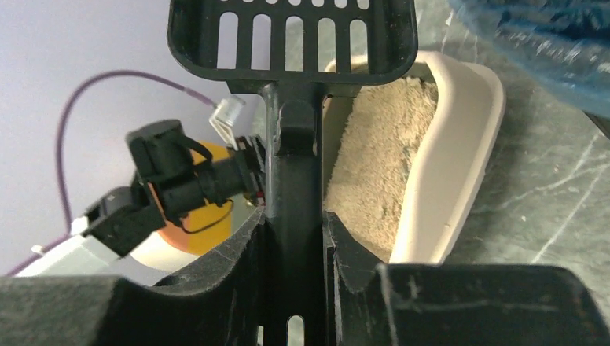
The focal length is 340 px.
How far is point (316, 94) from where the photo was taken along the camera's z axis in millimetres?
136

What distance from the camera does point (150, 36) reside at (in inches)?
29.26

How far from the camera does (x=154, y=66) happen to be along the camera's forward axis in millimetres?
755

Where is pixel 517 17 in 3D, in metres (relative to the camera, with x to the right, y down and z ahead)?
(0.097, -0.071, 0.152)

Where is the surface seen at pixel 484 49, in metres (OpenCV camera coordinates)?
(0.241, -0.166, 0.450)

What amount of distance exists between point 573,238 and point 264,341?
352 mm

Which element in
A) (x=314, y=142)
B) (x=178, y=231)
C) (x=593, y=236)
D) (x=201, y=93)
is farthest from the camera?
(x=201, y=93)

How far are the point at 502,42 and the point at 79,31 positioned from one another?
30.20 inches

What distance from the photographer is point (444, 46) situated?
1.637ft

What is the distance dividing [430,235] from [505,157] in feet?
0.455

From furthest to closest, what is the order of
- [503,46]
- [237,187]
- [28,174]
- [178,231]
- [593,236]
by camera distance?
[28,174]
[178,231]
[237,187]
[593,236]
[503,46]

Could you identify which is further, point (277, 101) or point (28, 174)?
point (28, 174)

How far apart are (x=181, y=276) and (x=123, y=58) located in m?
0.774

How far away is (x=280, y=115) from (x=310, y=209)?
3.5 cm

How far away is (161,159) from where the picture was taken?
0.421m

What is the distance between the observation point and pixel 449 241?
1.177 ft

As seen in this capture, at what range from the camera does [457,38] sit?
0.486 meters

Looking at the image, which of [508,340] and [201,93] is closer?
[508,340]

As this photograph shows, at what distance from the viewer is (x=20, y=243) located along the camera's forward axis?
65.7cm

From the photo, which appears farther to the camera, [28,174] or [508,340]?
[28,174]

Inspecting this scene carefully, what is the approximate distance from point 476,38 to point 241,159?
1.194 feet

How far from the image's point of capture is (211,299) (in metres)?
0.065

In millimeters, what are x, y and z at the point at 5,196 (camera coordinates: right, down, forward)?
(-553, 44, 636)
